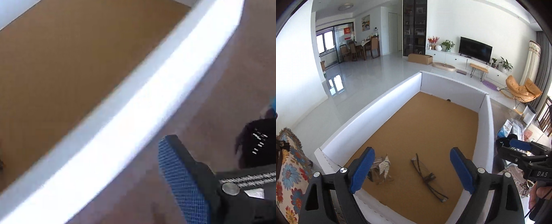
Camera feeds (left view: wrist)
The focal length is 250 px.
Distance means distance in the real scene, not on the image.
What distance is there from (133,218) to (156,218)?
0.021m

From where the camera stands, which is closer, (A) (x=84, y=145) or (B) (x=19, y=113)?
(A) (x=84, y=145)

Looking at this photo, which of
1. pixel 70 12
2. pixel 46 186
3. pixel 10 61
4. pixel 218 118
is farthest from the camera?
pixel 70 12

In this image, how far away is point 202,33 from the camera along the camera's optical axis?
0.216 meters

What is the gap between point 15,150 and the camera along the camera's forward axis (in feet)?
0.817

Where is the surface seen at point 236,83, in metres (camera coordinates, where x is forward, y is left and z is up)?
(0.280, -0.119, 0.028)

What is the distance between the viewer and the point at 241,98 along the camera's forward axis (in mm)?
271

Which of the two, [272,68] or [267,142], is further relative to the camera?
[272,68]

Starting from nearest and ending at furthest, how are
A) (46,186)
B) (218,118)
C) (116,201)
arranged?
(46,186)
(116,201)
(218,118)

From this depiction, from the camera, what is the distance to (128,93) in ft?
0.547

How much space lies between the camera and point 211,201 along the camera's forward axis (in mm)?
76

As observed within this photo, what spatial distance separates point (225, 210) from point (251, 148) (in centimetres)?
18.8

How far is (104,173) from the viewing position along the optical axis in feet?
0.682

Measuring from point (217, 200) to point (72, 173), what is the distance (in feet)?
0.357

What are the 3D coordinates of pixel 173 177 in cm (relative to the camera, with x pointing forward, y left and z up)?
(10.3, -1.6, -2.8)

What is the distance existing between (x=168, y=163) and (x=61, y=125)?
181 mm

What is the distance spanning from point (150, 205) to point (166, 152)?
0.432 feet

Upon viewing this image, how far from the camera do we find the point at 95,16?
34.3 cm

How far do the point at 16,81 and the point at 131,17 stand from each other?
0.603 feet

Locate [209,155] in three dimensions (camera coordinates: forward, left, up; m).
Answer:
(0.242, -0.074, -0.045)

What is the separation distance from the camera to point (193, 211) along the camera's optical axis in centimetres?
8.2

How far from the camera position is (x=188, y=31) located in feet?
0.631

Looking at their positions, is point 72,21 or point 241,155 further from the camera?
point 72,21
